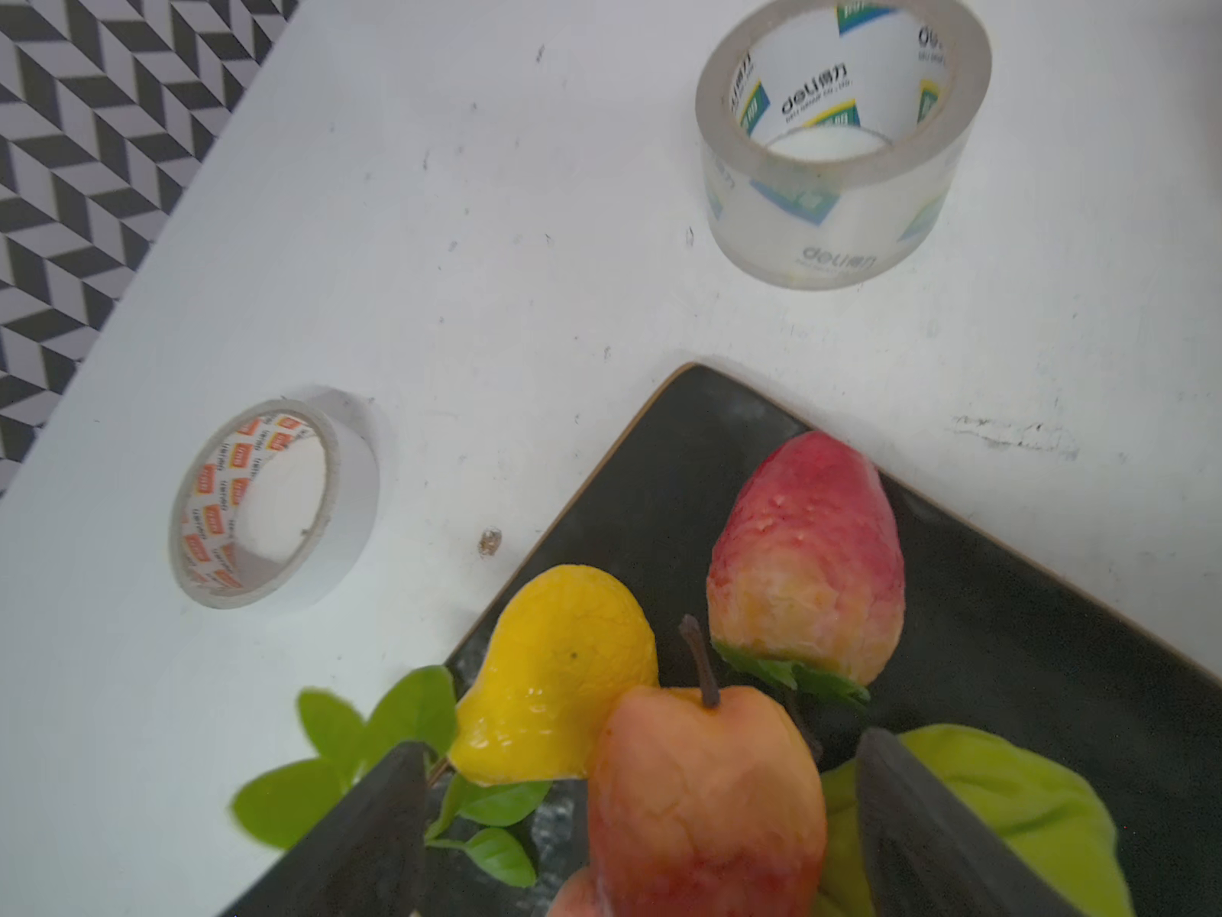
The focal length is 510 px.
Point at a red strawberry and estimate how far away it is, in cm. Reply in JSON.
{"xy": [806, 564], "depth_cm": 13.4}
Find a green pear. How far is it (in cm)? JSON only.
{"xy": [1013, 801], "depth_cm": 10.4}
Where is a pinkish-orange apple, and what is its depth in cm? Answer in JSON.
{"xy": [703, 801], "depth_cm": 9.4}
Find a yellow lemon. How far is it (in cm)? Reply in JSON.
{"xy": [553, 675], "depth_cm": 14.5}
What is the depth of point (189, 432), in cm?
29.3
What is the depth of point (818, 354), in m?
0.21
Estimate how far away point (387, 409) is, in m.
0.26
